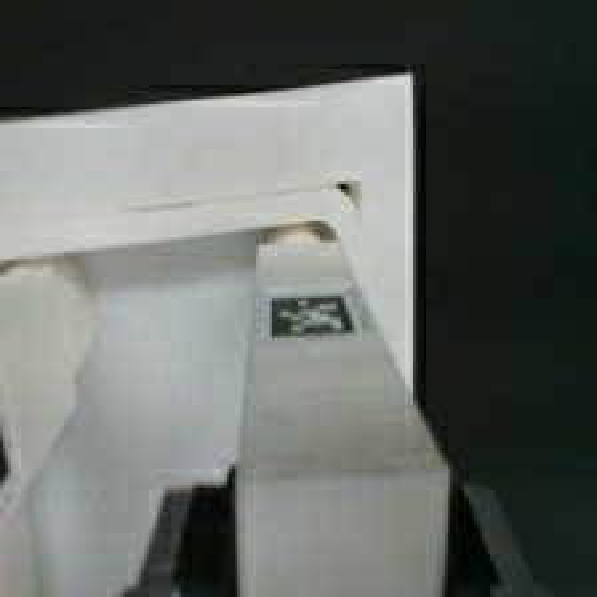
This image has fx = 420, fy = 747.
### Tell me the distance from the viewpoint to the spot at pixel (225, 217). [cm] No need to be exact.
16 cm.

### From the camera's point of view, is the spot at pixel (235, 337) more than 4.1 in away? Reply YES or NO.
YES.

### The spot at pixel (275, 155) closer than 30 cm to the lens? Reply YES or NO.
YES.

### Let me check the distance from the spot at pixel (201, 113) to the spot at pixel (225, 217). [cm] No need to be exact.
2 cm.

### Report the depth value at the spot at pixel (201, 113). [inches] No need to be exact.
6 in.

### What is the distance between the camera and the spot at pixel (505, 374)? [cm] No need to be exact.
21 cm.

